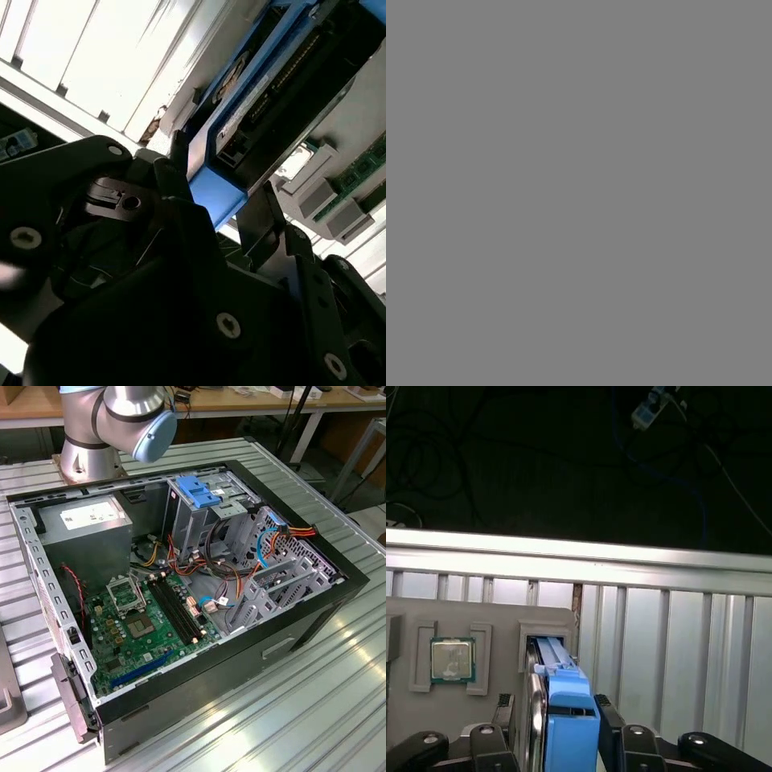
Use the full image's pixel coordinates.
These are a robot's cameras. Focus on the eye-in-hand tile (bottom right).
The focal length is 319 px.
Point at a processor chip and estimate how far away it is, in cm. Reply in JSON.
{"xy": [452, 660], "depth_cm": 26.0}
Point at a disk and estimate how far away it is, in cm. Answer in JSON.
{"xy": [566, 687], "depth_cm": 12.8}
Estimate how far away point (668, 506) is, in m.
1.143
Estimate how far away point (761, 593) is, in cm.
29.1
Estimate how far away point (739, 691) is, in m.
0.290
